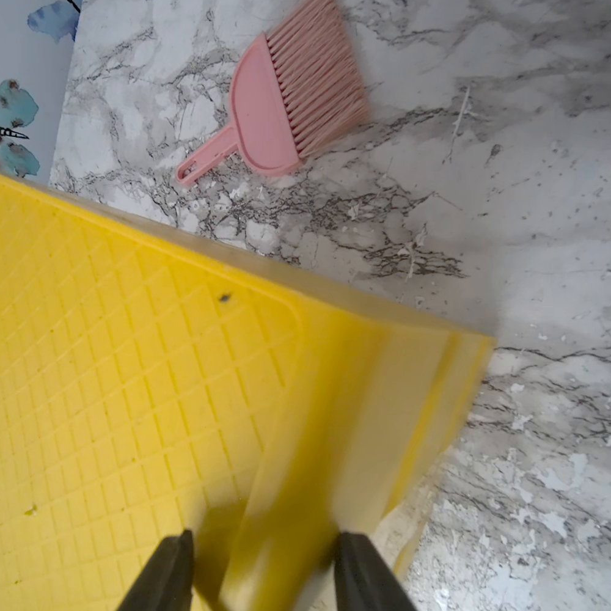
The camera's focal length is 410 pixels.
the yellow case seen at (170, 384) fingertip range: 44 mm
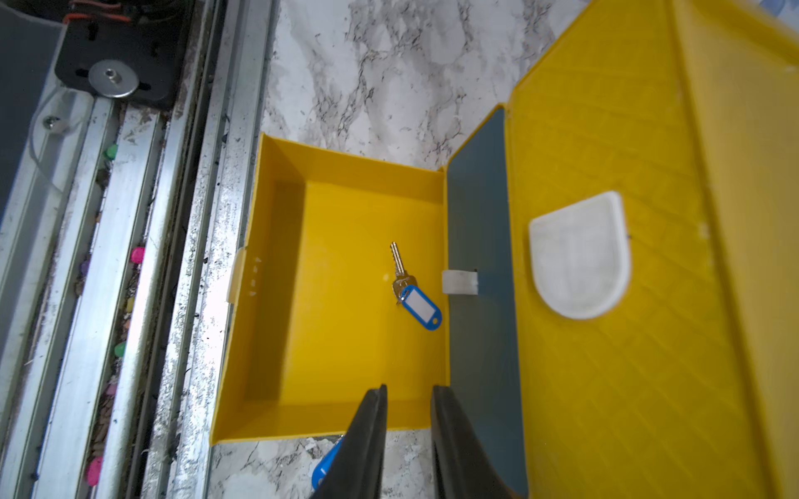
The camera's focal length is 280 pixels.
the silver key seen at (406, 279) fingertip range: 175 mm
